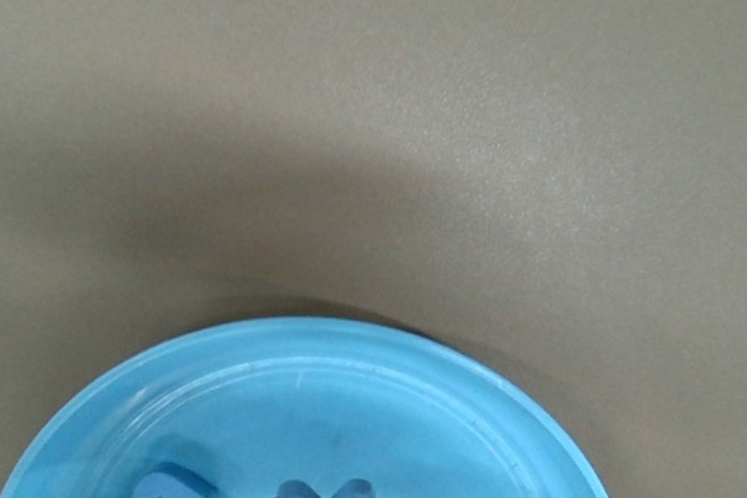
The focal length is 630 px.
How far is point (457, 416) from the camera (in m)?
0.19
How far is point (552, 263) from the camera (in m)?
0.19
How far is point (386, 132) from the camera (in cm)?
18.2
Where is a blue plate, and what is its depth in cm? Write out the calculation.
Position in the image: (263, 403)
Opposite edges: (8, 481), (597, 479)
Span in pixels = √((597 - 8)² + (481 - 479)²) = 589 px
Actual span ≈ 16.9 cm
Distance = focal length · actual span / span in pixels = 630 · 16.9 / 589 = 18.1 cm
